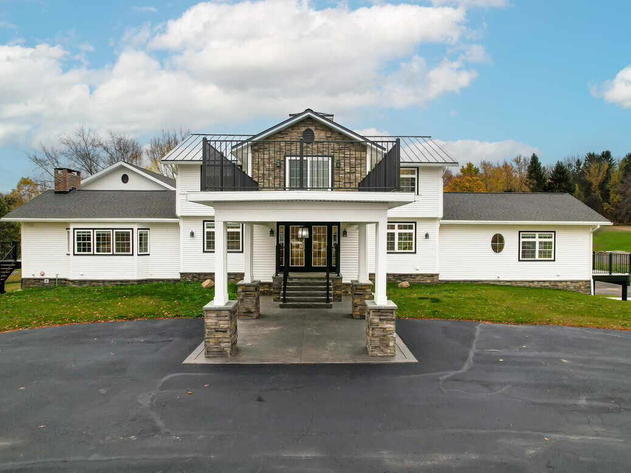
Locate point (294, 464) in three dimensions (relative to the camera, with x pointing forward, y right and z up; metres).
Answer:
(4.47, -0.24, -2.56)

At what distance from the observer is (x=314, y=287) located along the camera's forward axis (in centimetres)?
1387

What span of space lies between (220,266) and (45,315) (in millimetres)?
7589

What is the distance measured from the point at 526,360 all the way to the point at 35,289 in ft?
63.6

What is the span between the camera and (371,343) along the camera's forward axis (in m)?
8.04

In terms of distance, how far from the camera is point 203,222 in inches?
722

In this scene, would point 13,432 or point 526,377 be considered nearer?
point 13,432

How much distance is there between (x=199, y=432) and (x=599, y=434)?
5.17 m

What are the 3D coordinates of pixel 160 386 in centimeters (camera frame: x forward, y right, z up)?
(674, -260, -251)

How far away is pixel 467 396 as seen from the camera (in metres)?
6.24

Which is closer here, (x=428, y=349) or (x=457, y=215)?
(x=428, y=349)

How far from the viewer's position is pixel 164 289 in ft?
53.3

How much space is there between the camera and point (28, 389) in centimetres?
668

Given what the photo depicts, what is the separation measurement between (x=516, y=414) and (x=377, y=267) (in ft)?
11.7

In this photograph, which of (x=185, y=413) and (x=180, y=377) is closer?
(x=185, y=413)

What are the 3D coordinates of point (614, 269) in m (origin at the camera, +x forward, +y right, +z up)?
(18.80, 14.25, -1.56)

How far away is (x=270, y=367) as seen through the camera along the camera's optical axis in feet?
24.9

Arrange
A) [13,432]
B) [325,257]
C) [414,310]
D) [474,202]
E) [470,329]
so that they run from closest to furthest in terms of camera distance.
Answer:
[13,432], [470,329], [414,310], [325,257], [474,202]

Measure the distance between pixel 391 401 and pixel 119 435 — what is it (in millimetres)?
3780

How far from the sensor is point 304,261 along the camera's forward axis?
15.6 meters

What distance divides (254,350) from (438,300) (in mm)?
7941

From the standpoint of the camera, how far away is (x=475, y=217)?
60.5 feet

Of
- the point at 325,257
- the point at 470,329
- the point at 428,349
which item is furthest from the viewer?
the point at 325,257
